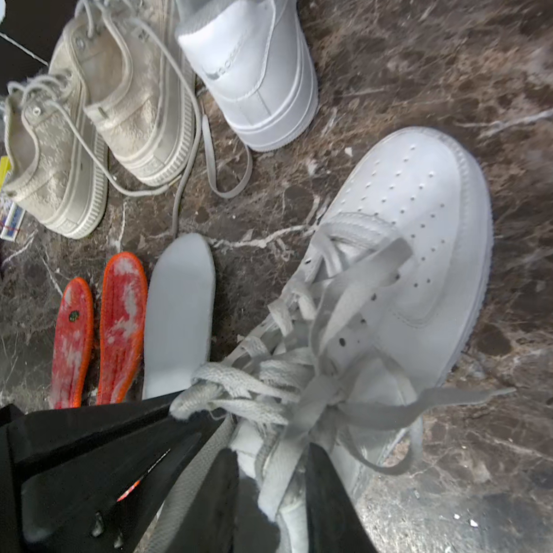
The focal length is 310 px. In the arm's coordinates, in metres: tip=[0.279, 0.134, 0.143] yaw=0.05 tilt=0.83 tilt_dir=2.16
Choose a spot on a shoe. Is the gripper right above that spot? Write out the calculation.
Shoe: at (242, 39)
Going straight down, the gripper lands at: (293, 446)
Offset right in the picture ≈ -0.036 m
Offset up in the picture ≈ 0.197 m
Picture right, in the arm's axes = (cos(yaw), sin(yaw)) = (cos(0.05), sin(0.05)) = (0.999, 0.050)
Picture up, in the arm's axes = (-sin(yaw), cos(yaw)) = (-0.050, 0.999)
Move = offset right × picture right + offset up × picture up = -0.036 × (0.999, 0.050) + 0.197 × (-0.050, 0.999) = (-0.046, 0.195) m
New position = tip + move = (0.279, 0.134) + (-0.046, 0.195) = (0.233, 0.329) m
Length of the move = √((-0.046)² + 0.195²) = 0.200 m
Lined up (within 0.02 m)? 0.200 ≥ 0.02, so no
